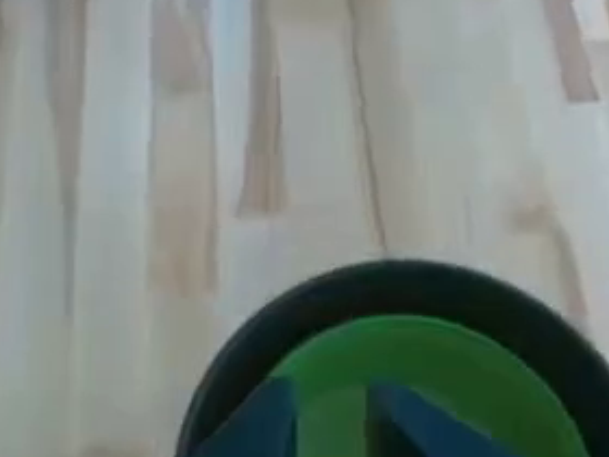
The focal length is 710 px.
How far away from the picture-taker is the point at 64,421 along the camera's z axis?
1.233ft

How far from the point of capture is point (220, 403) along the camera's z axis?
0.221 m

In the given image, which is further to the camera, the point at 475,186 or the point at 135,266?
the point at 475,186

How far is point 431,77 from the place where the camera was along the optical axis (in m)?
0.501

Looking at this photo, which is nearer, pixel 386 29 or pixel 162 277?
pixel 162 277

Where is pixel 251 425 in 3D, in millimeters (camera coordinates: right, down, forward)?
(-7, 24, 84)

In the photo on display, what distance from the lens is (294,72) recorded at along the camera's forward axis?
493mm

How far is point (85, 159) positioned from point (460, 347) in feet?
0.964

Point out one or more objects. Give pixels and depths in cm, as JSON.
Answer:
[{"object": "lime green bowl", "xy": [483, 390], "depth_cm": 24.3}]

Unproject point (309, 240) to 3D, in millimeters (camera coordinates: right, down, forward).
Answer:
(3, 8, 436)

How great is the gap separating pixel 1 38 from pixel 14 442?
0.276 metres

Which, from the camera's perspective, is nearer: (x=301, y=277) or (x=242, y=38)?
(x=301, y=277)

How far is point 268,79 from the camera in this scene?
48.9cm

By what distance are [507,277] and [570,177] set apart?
0.088 metres

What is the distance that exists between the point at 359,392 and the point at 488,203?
247 mm

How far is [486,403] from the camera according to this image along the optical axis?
9.54 inches

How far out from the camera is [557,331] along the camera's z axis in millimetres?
237

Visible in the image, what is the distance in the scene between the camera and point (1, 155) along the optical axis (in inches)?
17.55
